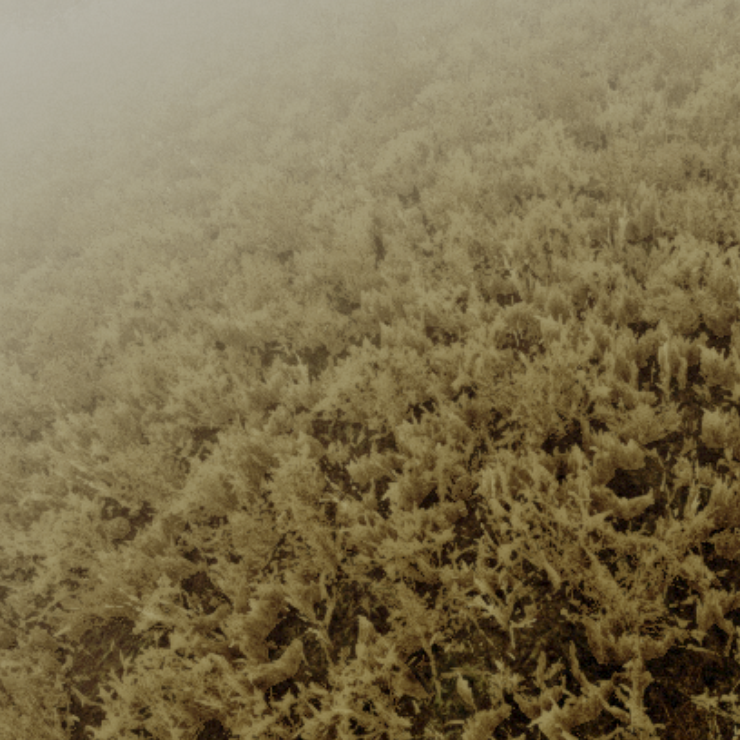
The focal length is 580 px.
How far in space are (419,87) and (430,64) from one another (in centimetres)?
63

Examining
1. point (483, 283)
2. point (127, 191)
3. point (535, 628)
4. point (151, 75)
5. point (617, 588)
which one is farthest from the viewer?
point (151, 75)

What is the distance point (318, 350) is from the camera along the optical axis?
526 cm

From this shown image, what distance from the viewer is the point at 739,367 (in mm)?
2985

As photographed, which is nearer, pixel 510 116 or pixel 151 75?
pixel 510 116

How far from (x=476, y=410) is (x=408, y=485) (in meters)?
0.68

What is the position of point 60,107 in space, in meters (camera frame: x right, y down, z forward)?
(-7.09, -6.14, 13.77)

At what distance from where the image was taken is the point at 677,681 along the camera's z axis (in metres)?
2.64

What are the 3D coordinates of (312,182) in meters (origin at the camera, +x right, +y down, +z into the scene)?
(-0.65, -2.24, 6.79)

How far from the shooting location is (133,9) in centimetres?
2442

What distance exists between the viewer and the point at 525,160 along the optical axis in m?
5.62

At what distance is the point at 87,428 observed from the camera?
5.22m

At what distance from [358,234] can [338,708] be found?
4.03 m

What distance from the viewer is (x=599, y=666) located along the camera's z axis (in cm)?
281

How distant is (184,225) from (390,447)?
423 centimetres

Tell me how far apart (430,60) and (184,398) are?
21.8 ft

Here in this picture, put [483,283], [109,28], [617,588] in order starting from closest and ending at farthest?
[617,588]
[483,283]
[109,28]

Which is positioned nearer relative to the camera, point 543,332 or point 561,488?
point 561,488

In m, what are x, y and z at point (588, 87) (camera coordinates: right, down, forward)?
(2.38, -3.08, 5.87)

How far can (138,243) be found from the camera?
7174 millimetres

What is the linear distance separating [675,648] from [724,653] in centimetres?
21

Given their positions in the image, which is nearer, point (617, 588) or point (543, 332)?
point (617, 588)

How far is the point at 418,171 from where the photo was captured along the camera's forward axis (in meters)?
6.54
